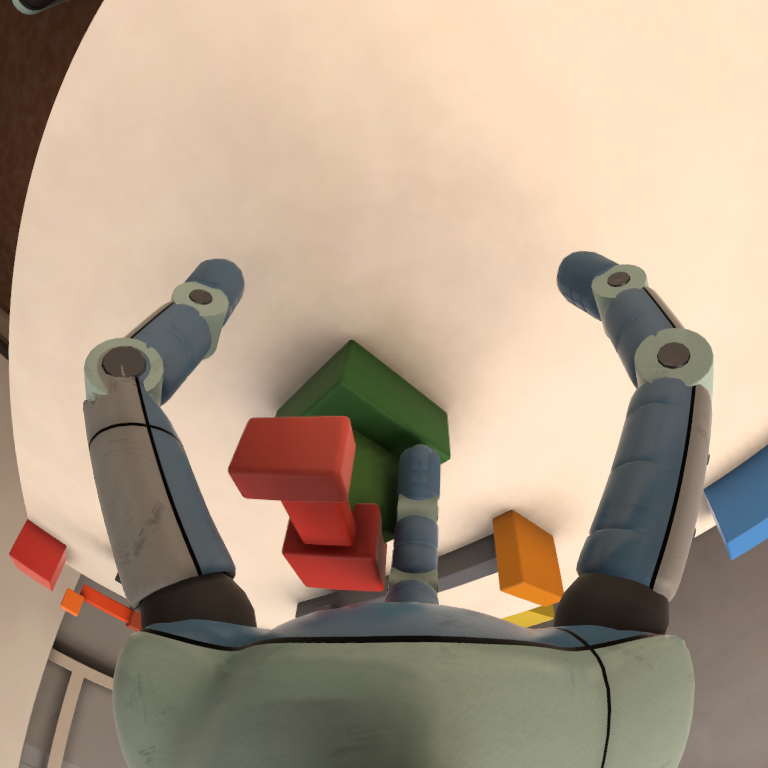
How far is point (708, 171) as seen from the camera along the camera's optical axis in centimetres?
11.2

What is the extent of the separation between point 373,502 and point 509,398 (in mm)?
96

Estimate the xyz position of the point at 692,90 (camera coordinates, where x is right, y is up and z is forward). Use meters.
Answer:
(0.130, 0.124, 0.091)

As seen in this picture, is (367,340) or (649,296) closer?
(649,296)

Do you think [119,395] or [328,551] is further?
[328,551]

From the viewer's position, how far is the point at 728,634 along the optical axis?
47.39 inches

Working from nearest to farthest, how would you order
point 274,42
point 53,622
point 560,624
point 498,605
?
point 560,624, point 274,42, point 498,605, point 53,622

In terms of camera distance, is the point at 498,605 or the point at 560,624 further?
the point at 498,605

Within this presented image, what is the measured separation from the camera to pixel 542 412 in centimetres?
20.8

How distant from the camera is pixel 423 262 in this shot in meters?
0.159

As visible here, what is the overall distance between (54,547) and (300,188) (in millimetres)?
729

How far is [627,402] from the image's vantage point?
0.199 m

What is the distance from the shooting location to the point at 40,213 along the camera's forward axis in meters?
0.140

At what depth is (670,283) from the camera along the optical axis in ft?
0.493

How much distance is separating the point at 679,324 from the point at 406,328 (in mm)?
126

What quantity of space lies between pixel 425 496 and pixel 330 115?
0.155 metres

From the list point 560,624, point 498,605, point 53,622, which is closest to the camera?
point 560,624

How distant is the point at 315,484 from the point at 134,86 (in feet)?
0.587

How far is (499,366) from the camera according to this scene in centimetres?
19.0

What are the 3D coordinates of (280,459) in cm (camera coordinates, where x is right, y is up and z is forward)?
(-2.7, -2.0, 9.7)

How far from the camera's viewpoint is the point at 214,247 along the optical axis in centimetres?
15.7

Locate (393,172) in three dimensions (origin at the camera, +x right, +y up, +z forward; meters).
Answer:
(0.004, 0.082, 0.135)

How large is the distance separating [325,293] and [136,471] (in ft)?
0.430
